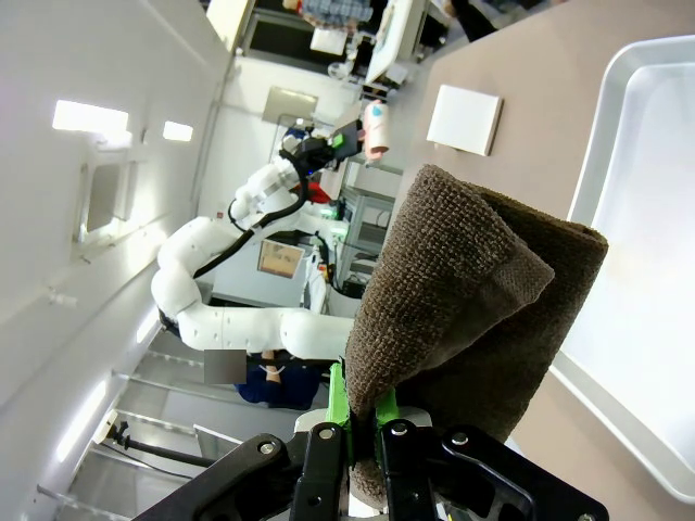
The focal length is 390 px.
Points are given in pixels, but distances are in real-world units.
Query: Determine the distance from the spot at 578,68 to the spot at 87,119.
Result: 283 cm
Query: Based on this photo, what's the distance between the spot at 217,488 and the spot at 211,323?
Result: 85 cm
Query: Looking at this photo, is the spot at 179,51 or the spot at 87,119 farther from where the picture was taken?
Result: the spot at 179,51
Query: Say which is more distant from the camera: the spot at 98,318 or the spot at 217,488.
Result: the spot at 98,318
Query: For my depth test, please say which of the spot at 90,102 and the spot at 578,68 is the farther object.
Result: the spot at 90,102
